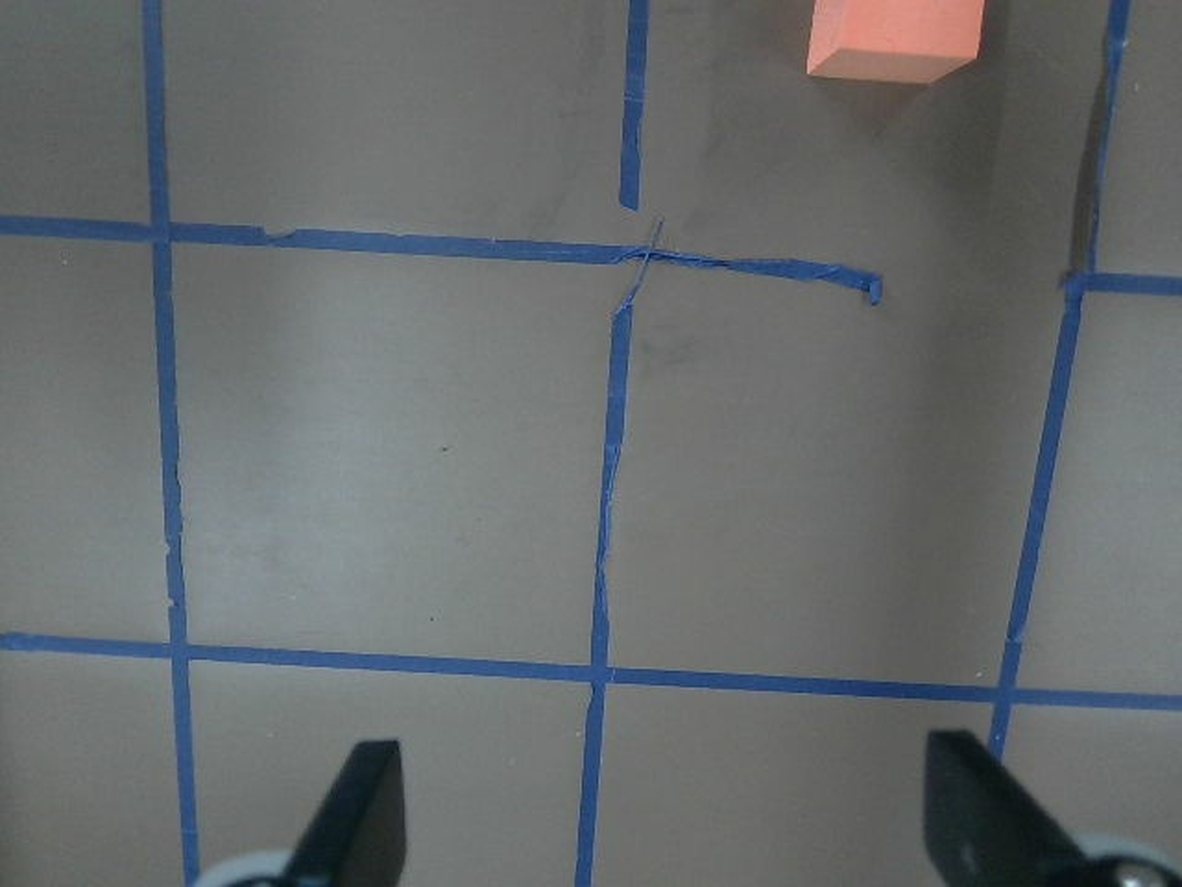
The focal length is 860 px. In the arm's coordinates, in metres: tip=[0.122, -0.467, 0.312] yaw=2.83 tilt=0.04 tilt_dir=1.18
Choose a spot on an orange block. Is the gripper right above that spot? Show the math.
Orange block: pixel (905, 41)
Where the gripper would land: (623, 465)
Gap right in the image ≈ 0.125 m
Gap up in the image ≈ 0.199 m
Image right, in the arm's axes = (cos(yaw), sin(yaw)) = (cos(2.83), sin(2.83)) = (-0.952, 0.307)
Image up, in the arm's axes = (-sin(yaw), cos(yaw)) = (-0.307, -0.952)
Move = gap right × image right + gap up × image up = 0.125 × (-0.952, 0.307) + 0.199 × (-0.307, -0.952) = (-0.180, -0.151) m
New position = tip + move = (0.122, -0.467) + (-0.180, -0.151) = (-0.058, -0.618) m
Length of the move = √((-0.180)² + (-0.151)²) = 0.235 m
Lined up (within 0.02 m)? 0.235 ≥ 0.02, so no
